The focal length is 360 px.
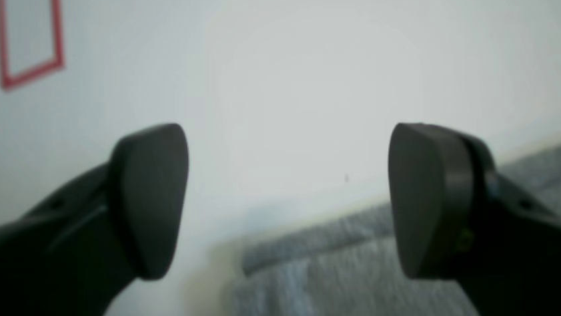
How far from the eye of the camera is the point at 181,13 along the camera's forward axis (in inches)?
11.57

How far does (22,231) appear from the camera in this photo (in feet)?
0.204

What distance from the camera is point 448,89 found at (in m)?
0.194

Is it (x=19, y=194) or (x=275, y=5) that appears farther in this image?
(x=19, y=194)

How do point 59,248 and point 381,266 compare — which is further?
point 381,266

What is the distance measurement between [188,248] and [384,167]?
15.1 cm

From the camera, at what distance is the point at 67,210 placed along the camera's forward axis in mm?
73

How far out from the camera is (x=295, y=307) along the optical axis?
0.202 meters

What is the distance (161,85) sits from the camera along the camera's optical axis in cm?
29.5

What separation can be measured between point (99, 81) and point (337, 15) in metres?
0.225

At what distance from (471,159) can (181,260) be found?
233 millimetres

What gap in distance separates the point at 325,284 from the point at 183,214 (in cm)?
12.1

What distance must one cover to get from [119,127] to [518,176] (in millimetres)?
293

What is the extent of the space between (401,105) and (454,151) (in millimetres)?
139

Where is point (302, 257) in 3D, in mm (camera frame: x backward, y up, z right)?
(-217, -60, 14)

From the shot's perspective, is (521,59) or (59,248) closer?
(59,248)

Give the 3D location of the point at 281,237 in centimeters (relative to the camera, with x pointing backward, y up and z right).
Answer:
(-22.9, -5.1, 0.1)

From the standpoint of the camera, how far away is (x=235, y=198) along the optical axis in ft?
0.818

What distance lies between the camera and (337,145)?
0.219 meters

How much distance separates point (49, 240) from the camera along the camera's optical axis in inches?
2.62

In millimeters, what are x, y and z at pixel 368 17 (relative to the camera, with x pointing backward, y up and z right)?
(-220, 85, 54)

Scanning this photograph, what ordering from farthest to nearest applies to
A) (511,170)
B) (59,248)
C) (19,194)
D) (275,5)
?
1. (19,194)
2. (275,5)
3. (511,170)
4. (59,248)

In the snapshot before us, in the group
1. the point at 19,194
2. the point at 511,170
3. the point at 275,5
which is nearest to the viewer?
the point at 511,170
